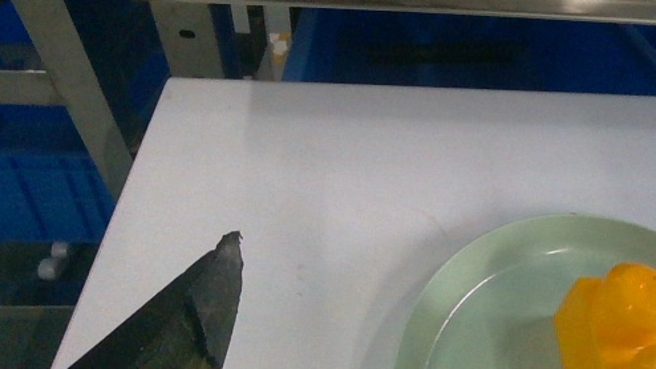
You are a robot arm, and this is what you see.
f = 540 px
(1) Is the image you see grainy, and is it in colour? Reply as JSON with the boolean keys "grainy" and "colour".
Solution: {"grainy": true, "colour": true}
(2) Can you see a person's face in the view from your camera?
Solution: No, there is no face in view.
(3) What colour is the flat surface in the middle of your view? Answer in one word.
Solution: White
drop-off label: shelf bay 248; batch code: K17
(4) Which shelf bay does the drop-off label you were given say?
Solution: Shelf bay 248
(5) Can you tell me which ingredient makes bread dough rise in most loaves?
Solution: Yeast
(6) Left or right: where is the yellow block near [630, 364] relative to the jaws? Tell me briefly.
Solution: Right, as far as I can tell.
